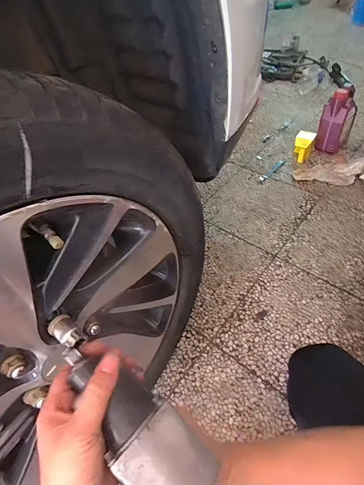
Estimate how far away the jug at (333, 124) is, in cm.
135.6
